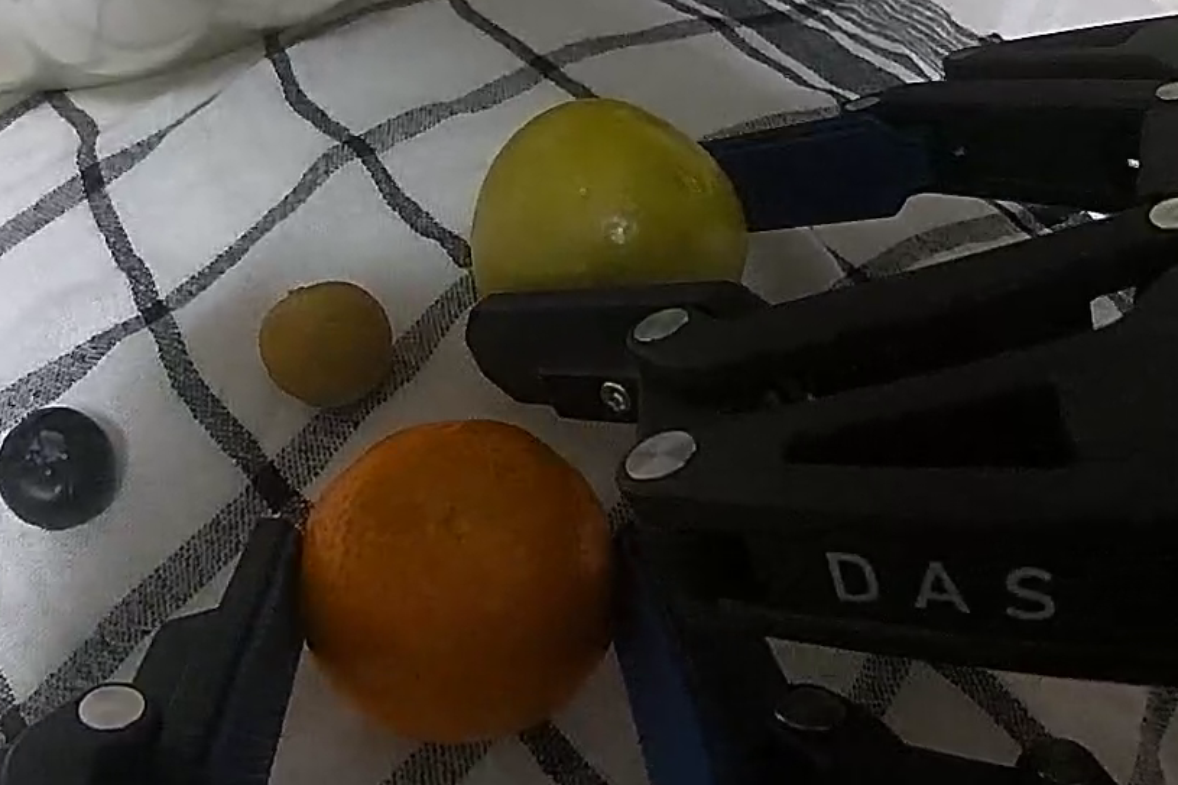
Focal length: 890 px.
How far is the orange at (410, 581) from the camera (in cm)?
11.0
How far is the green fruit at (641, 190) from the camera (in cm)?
14.8
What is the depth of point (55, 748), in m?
0.066
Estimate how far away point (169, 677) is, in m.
0.081
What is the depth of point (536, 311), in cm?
13.0
